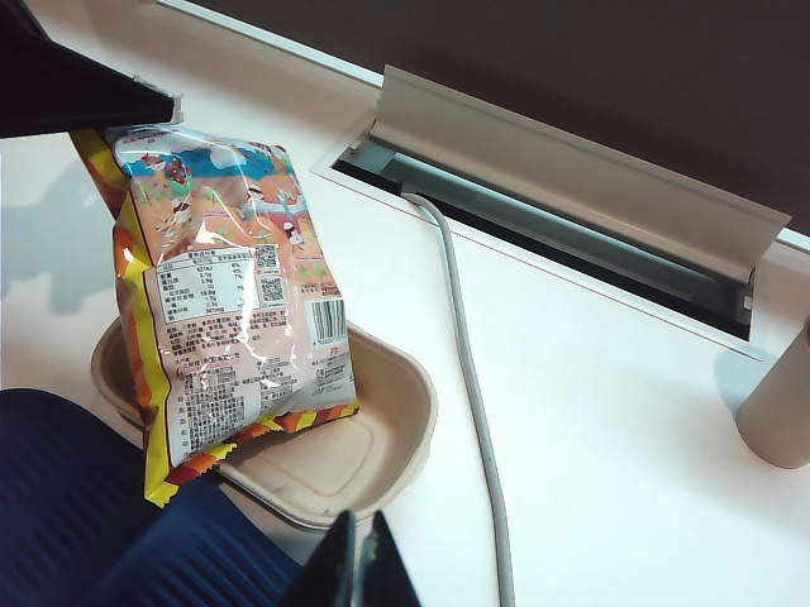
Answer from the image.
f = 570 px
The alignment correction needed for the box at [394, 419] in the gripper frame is 0.6 cm to the left and 16.0 cm down.
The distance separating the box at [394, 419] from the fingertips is 25.3 cm.
